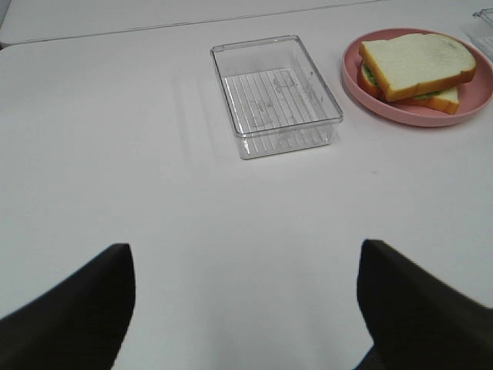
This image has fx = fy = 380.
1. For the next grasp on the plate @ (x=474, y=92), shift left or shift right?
right
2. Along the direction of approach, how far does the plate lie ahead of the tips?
35.3 cm
